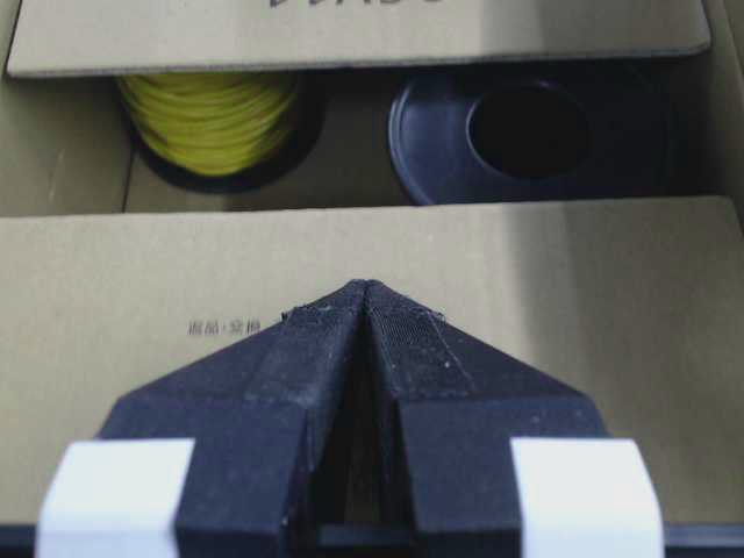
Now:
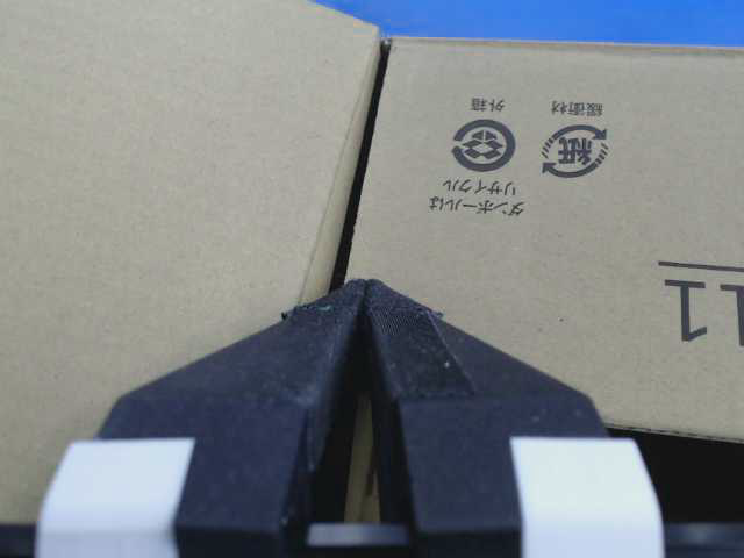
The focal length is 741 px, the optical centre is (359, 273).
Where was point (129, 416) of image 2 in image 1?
on the gripper
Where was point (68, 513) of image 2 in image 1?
on the gripper
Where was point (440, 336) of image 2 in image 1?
on the gripper
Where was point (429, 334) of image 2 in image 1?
on the gripper
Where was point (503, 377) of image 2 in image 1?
on the gripper
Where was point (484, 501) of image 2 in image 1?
on the gripper
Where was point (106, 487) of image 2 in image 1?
on the gripper
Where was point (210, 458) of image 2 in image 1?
on the gripper
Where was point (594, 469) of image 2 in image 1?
on the gripper
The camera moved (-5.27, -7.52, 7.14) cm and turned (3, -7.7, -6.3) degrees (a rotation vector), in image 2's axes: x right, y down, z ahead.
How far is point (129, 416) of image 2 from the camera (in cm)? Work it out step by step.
Same point in image 1: it moves with the camera, so can't triangulate
Depth ≈ 7.4 cm
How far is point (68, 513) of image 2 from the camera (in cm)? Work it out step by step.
Same point in image 1: it moves with the camera, so can't triangulate
Depth ≈ 6.4 cm
